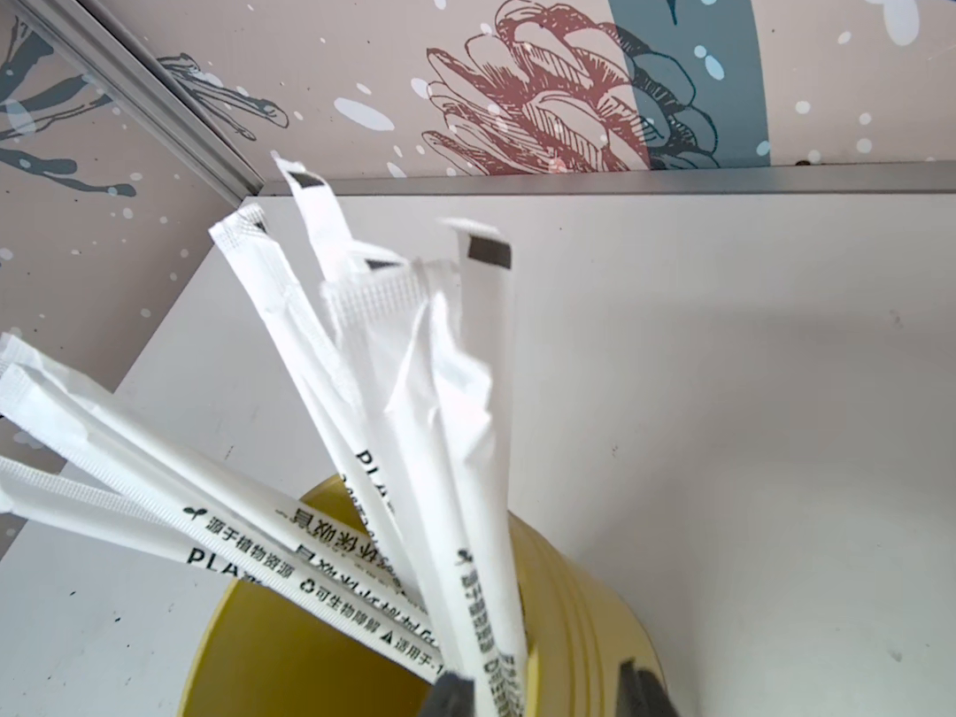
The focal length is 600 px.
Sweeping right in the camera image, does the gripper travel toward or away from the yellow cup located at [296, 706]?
away from
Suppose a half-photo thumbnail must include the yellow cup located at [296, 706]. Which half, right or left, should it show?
left
